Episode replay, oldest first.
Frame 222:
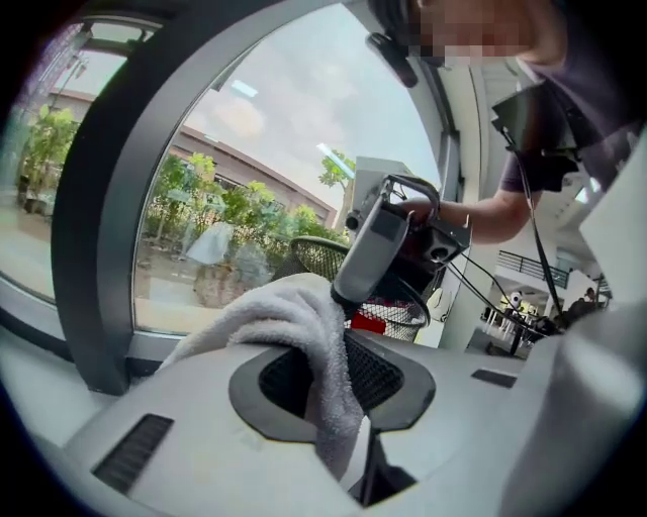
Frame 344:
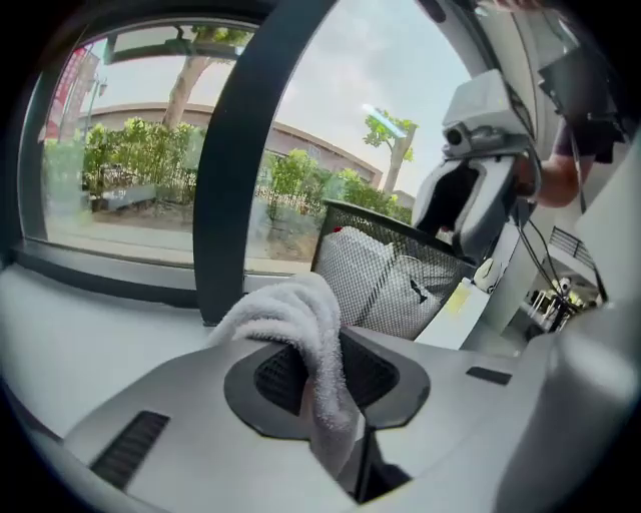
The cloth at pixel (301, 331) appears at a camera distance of 3.2 inches.
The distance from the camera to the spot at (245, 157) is 6.2 inches.
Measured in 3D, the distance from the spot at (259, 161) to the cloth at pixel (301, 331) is 7.7 inches.
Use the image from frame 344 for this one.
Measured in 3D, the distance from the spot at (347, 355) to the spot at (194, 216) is 9.0 inches.
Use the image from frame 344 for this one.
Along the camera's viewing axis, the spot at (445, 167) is 5.2 inches out.
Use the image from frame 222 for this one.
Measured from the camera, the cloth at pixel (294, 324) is 3.0 inches away.
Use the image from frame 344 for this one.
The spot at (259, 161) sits 6.6 inches from the camera.
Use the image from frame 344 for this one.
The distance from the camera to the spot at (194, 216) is 6.3 inches.
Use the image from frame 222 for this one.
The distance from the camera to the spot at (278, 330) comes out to 2.8 inches.
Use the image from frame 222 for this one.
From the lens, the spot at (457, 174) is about 37.0 inches away.
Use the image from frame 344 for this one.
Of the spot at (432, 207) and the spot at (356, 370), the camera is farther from the spot at (432, 207).
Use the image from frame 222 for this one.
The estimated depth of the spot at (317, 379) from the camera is 3.0 inches.
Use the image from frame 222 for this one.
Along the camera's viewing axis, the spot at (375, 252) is 3.9 inches out.
